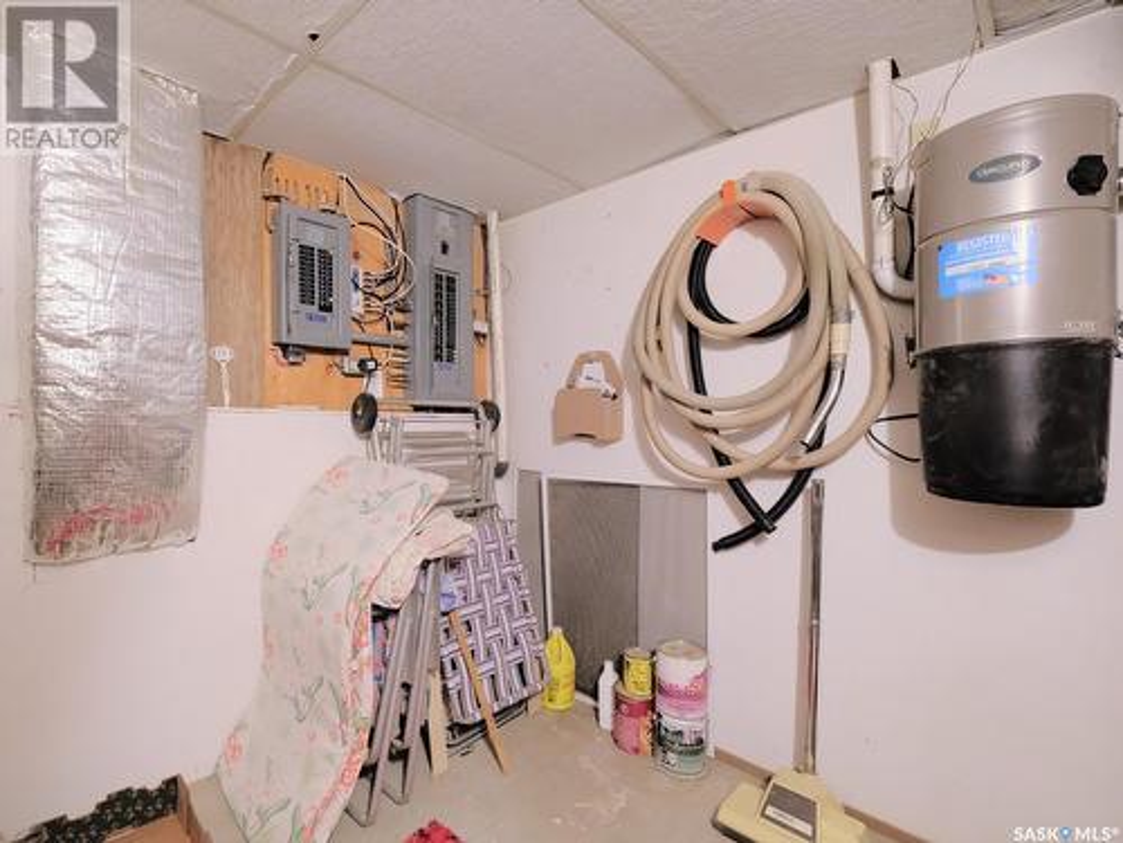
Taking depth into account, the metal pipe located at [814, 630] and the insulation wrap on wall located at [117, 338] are 1.7 m apart.
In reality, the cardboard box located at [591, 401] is 0.2 m wide.
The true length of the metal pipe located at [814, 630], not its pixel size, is 0.7 m.
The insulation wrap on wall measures 0.4 m across.
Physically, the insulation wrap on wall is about 1.0 m in length.
